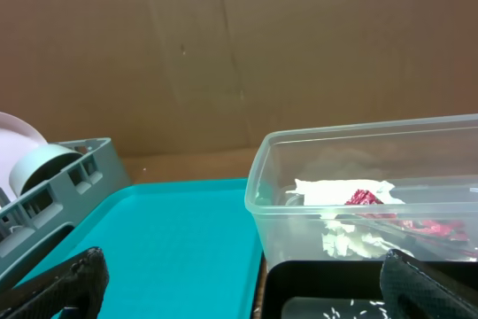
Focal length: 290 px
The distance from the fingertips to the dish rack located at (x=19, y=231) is 41 cm.
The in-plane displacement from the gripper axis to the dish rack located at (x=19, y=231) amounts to 30 cm to the left and 17 cm down.
